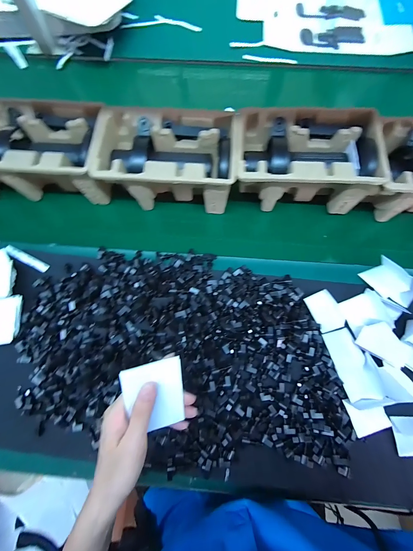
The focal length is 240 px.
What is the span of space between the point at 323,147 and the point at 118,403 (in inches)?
18.83

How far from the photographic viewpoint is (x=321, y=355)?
37.3 centimetres

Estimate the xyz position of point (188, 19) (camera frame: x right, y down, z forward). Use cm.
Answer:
(-4.8, -67.3, 63.8)

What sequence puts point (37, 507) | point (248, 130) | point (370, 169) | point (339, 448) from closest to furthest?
point (339, 448), point (370, 169), point (248, 130), point (37, 507)

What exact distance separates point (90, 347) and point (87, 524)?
0.18 meters

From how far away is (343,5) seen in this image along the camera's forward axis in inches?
25.43

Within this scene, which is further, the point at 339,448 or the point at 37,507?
the point at 37,507

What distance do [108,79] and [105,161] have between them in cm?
65.4

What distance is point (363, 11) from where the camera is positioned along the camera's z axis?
0.63 m

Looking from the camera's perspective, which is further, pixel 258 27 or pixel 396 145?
pixel 258 27

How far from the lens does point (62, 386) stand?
1.178 feet

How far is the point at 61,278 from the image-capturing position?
1.381 feet

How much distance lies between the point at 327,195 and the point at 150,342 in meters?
0.40

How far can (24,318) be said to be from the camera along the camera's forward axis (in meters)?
0.39

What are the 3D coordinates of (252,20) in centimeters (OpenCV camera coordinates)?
(11.8, -65.7, 62.5)

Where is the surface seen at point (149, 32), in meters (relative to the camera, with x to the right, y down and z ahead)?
(-0.146, -0.623, 0.622)

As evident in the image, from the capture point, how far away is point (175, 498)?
0.43m

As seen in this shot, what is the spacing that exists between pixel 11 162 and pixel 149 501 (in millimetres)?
626

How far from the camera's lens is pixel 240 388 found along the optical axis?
361 mm

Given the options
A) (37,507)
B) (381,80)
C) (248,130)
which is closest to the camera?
(248,130)

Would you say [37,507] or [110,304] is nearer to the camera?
[110,304]

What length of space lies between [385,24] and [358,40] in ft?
0.35

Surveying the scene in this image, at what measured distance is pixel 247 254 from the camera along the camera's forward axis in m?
0.57
